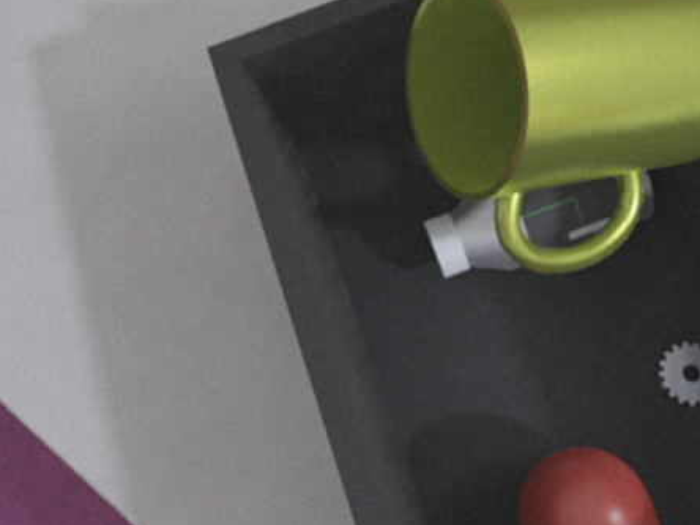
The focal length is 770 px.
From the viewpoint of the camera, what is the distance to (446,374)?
39.7 cm

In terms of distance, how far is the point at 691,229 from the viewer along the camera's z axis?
378 millimetres

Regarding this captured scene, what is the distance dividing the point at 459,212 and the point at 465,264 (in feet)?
0.09

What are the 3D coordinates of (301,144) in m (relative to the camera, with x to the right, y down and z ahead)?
(-0.026, -0.065, 0.421)

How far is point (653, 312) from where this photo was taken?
1.265ft

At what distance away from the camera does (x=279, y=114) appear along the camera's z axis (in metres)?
0.38

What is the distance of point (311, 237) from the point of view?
34.6 centimetres

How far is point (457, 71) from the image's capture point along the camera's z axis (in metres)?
0.31

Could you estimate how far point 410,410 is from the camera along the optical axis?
39.6 cm

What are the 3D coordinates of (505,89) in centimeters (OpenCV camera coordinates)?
(6.6, -7.4, 31.8)

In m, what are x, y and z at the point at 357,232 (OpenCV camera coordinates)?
(0.004, -0.017, 0.423)

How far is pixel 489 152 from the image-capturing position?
1.006 feet

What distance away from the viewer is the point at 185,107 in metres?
0.46
